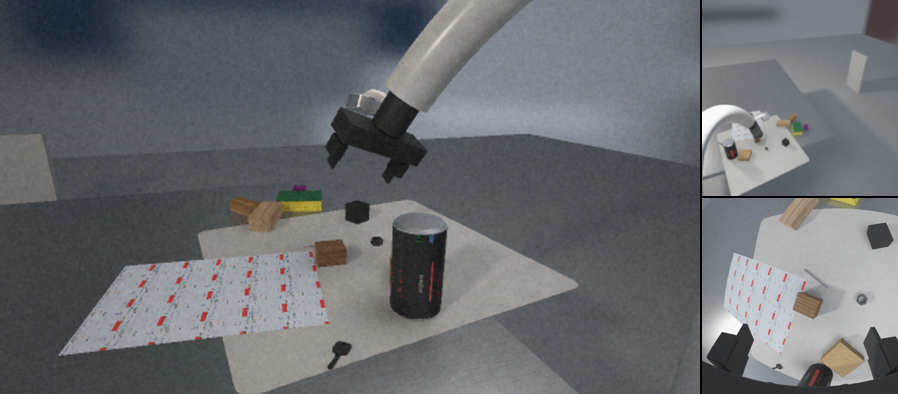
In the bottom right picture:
(1) How far is the can at (816, 376) displaced sideways from the gripper fingers? Use cm.
Solution: right 1.3 cm
(2) which direction should the robot hand go, and how much, to face the cube at (879, 235) straight on
Use cm.
Solution: right 11.7 cm, then up 8.8 cm
(3) Where does the can at (816, 376) lie vertically with respect to the gripper's line of approach, according to the wrist camera? Use cm.
Solution: down 16.3 cm
